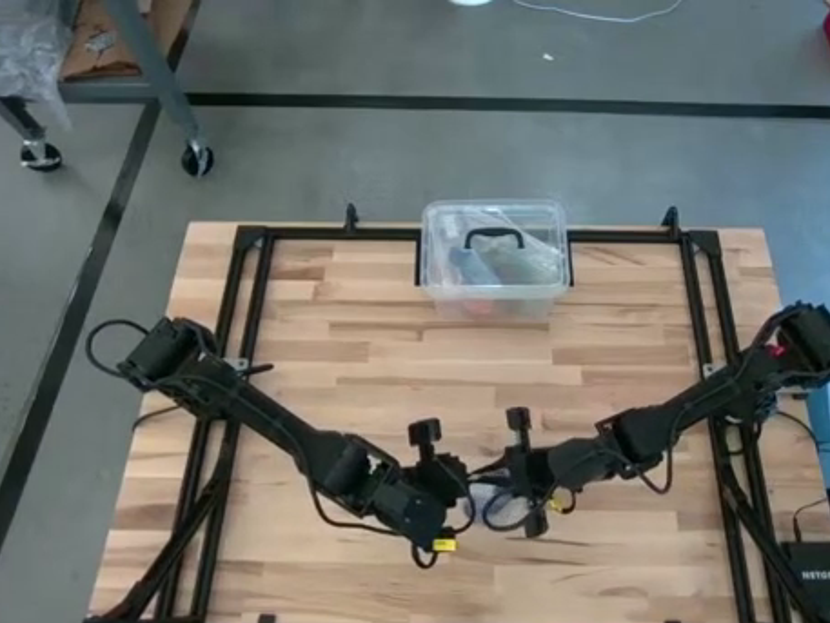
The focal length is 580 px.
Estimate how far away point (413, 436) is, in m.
0.84
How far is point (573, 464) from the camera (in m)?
0.72
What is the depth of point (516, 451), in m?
0.83
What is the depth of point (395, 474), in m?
0.76
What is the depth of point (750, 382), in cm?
67.7
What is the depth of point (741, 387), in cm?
68.4
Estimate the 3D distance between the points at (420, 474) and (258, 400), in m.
0.23
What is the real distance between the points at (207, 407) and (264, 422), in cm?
29.1
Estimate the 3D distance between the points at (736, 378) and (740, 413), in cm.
26.8
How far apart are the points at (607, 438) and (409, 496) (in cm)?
27.1
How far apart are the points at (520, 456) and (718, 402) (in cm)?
25.8
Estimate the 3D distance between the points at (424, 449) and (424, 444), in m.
0.01
